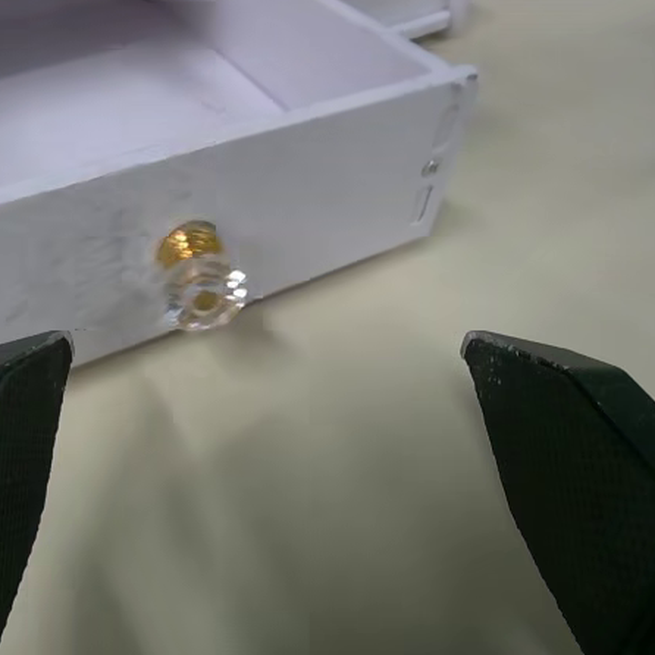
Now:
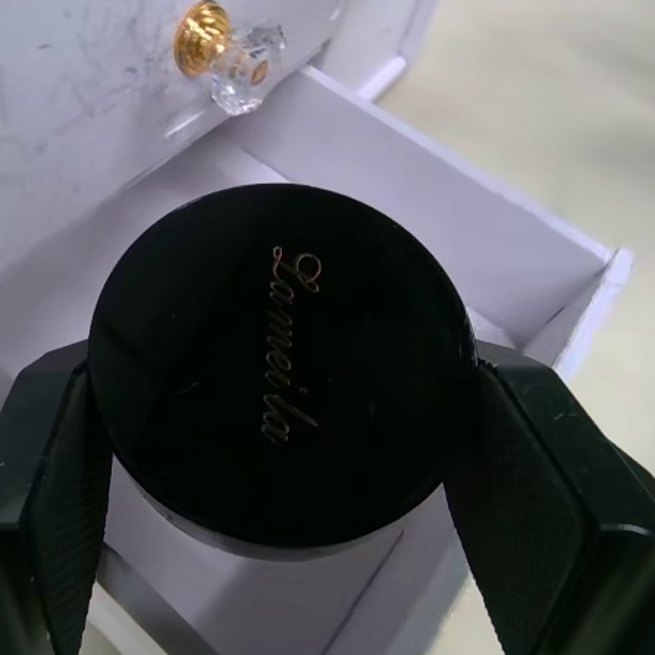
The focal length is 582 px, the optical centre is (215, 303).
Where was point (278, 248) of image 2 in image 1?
out of view
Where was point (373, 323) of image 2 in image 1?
out of view
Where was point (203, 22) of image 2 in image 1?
moved
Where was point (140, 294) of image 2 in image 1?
out of view
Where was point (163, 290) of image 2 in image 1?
out of view
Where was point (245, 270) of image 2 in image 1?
out of view
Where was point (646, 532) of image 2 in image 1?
on the gripper
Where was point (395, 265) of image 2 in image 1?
out of view
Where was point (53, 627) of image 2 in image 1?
on the gripper
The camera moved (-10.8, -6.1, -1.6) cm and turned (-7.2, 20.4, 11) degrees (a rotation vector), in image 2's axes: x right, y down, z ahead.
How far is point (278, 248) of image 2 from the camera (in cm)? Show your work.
In image 1: out of view, so can't triangulate
Depth ≈ 8.2 cm
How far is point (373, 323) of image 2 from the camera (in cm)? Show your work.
In image 1: out of view, so can't triangulate
Depth ≈ 7.7 cm
